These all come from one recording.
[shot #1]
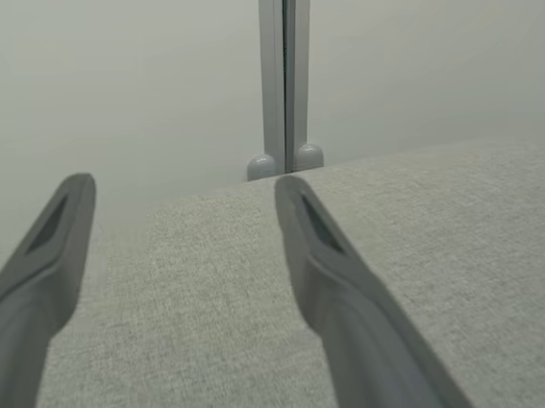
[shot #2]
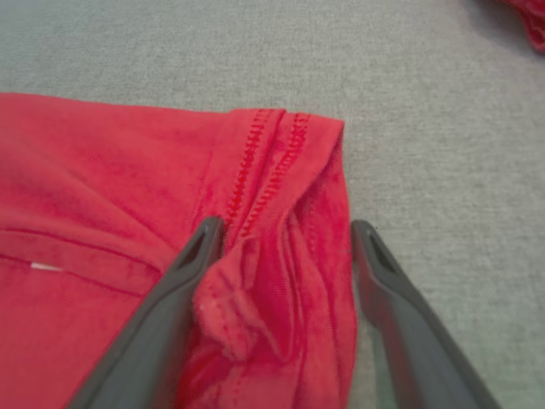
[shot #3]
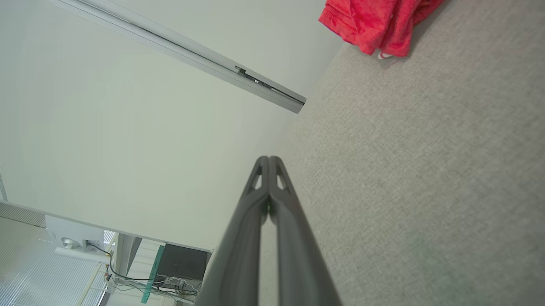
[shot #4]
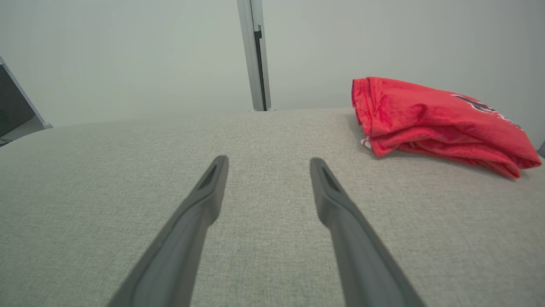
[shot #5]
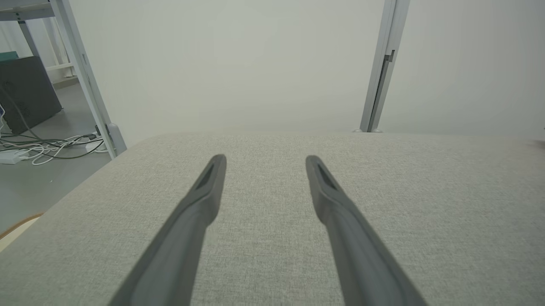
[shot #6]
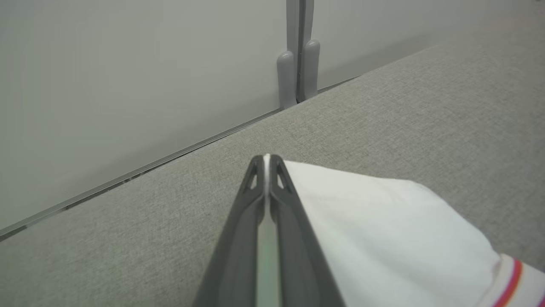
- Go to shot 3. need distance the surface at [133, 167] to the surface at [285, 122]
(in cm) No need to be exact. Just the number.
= 64
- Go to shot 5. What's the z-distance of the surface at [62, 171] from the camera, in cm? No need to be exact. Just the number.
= 103
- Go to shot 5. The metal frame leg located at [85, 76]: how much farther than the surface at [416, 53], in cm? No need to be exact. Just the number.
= 19
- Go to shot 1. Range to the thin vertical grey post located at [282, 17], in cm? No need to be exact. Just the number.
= 57
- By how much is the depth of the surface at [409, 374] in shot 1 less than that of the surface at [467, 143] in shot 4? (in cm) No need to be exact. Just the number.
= 17
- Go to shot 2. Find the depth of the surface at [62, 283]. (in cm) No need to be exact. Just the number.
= 10
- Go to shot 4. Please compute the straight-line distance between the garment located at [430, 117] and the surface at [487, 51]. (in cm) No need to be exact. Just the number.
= 62
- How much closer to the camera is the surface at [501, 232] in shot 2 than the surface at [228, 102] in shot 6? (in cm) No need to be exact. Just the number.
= 39
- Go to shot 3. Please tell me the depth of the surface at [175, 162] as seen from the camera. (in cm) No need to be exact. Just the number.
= 84
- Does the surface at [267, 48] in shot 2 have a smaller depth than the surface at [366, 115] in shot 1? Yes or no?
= yes
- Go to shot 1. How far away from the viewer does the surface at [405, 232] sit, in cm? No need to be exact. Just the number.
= 28
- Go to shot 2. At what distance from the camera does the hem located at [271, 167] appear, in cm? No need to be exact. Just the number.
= 11
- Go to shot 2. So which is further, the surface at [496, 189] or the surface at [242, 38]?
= surface at [242, 38]
